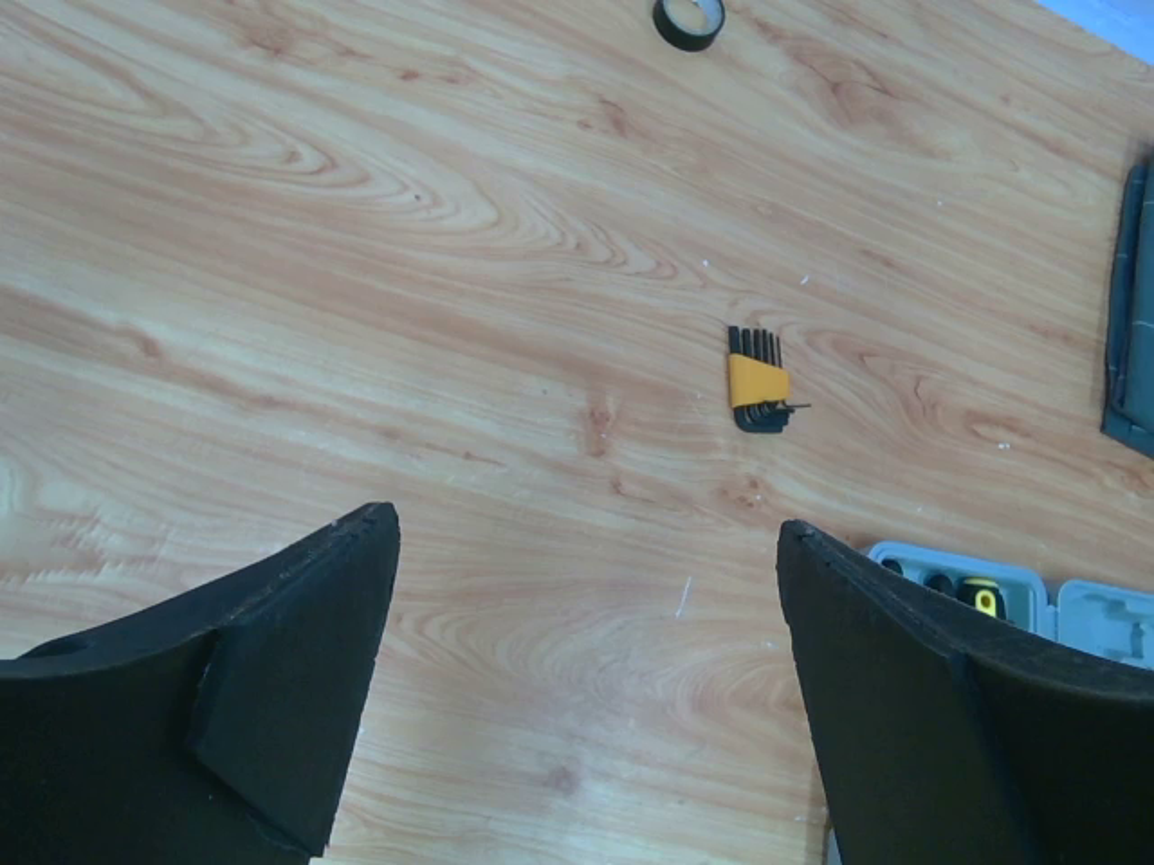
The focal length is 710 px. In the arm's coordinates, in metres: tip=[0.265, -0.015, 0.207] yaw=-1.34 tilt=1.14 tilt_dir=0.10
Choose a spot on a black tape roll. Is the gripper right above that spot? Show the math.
Black tape roll: at (682, 36)
Going straight down, the gripper lands at: (473, 571)
Gap right in the picture: about 0.102 m
Gap up in the picture: about 0.314 m
Picture right, in the arm's axes = (cos(yaw), sin(yaw)) = (cos(-1.34), sin(-1.34)) = (0.229, -0.973)
Picture up, in the arm's axes = (-sin(yaw), cos(yaw)) = (0.973, 0.229)
Move = gap right * picture right + gap up * picture up = 0.102 * (0.229, -0.973) + 0.314 * (0.973, 0.229) = (0.329, -0.027) m
Target = tip + move = (0.265, -0.015) + (0.329, -0.027) = (0.594, -0.042) m
Distance to move = sqrt(0.329^2 + (-0.027)^2) = 0.330 m
Lined up (within 0.02 m)? 0.330 >= 0.02, so no
